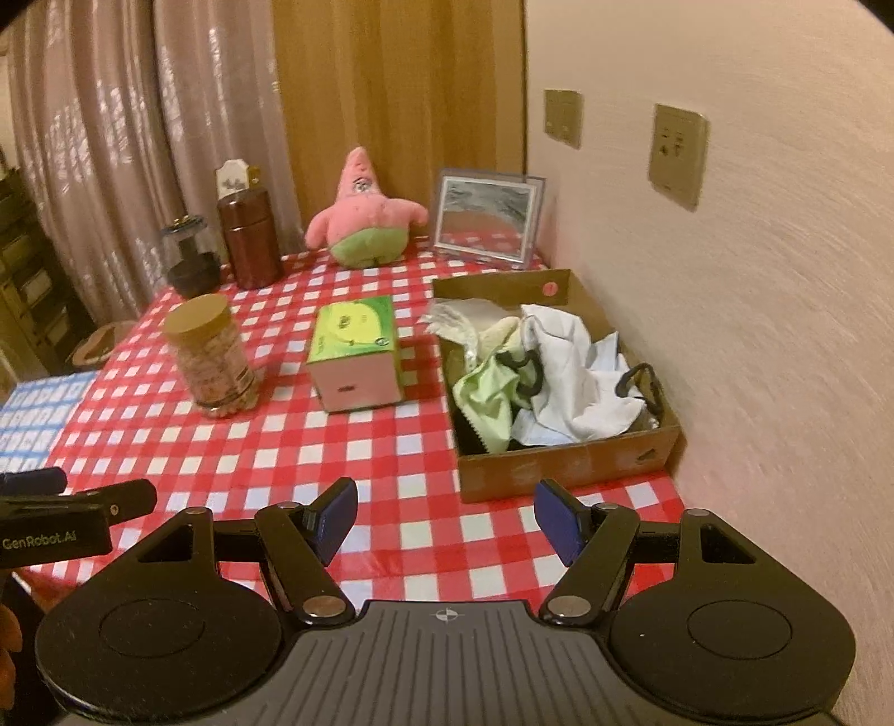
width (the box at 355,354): 10.1cm.
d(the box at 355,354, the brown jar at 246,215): 48.1cm.
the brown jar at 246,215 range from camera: 69.3cm.
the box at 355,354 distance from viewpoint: 44.0cm.
